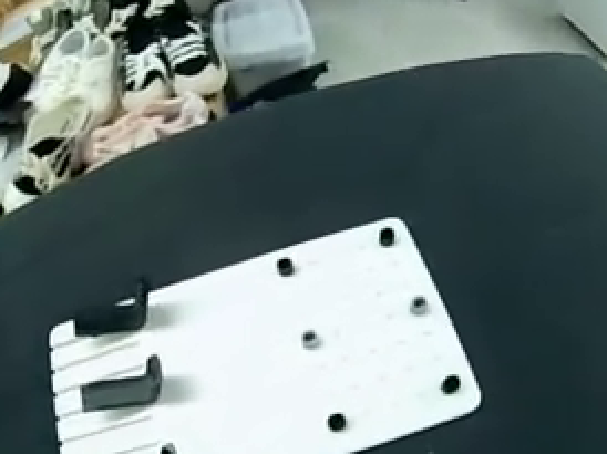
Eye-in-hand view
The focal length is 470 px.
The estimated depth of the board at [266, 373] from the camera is 30 centimetres.
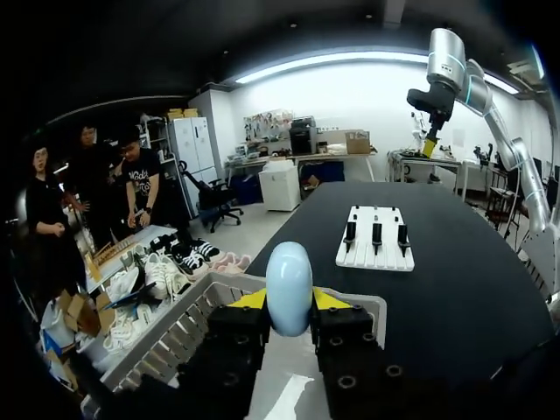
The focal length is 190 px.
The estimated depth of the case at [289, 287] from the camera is 8 centimetres.
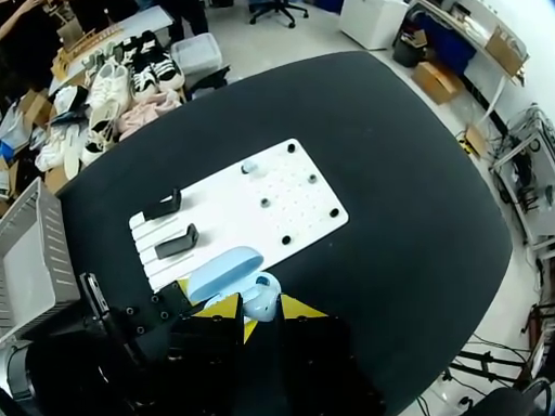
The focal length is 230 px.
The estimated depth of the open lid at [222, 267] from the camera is 12 centimetres.
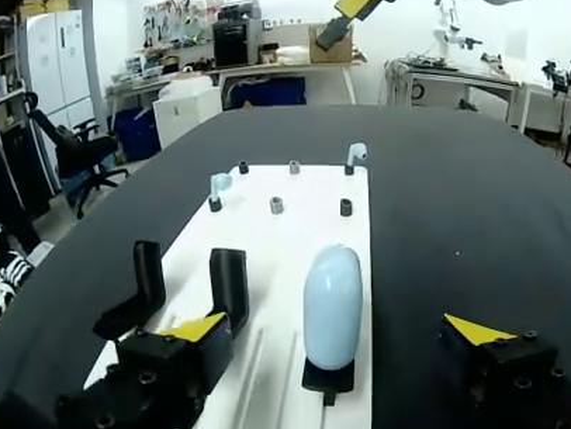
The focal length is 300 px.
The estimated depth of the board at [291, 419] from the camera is 11 centimetres.
